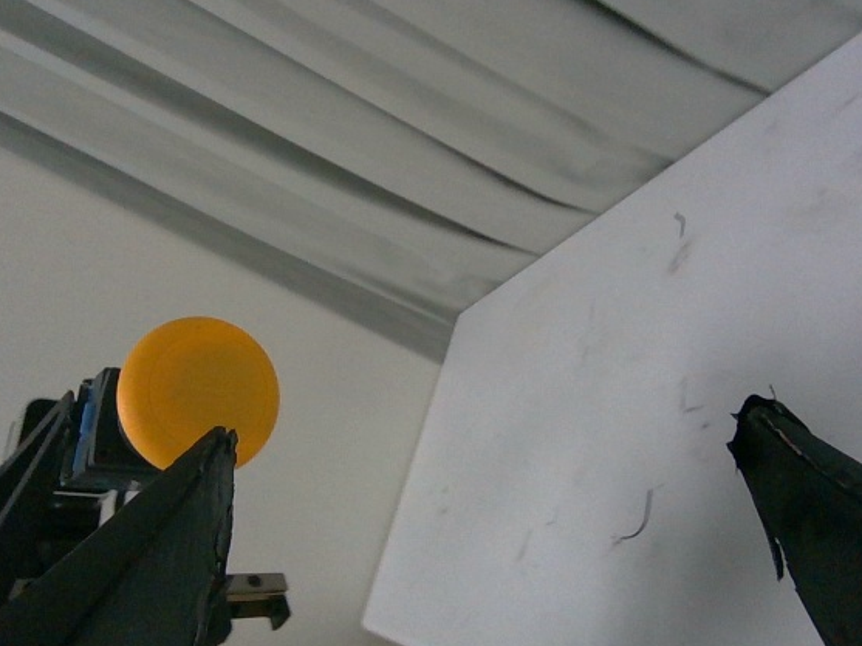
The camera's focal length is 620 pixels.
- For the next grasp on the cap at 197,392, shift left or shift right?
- With the gripper as reference, the cap at 197,392 sits to the left.
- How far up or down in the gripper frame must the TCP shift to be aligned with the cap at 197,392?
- The gripper's vertical error to the cap at 197,392, expressed in its own frame, is 2.3 centimetres down.
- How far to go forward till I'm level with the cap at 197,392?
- The approach-axis offset between the TCP and the cap at 197,392 is 3.7 centimetres.
